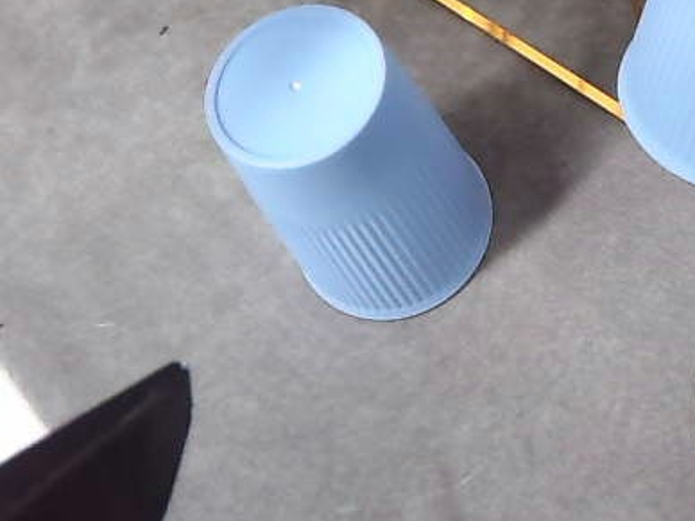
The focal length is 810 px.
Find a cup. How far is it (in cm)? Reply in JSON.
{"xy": [343, 158], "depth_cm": 22.7}
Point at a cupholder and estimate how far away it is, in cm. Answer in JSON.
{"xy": [473, 6], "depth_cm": 36.4}
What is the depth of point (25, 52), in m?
0.41
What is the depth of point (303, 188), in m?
0.23
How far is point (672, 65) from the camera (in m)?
0.23
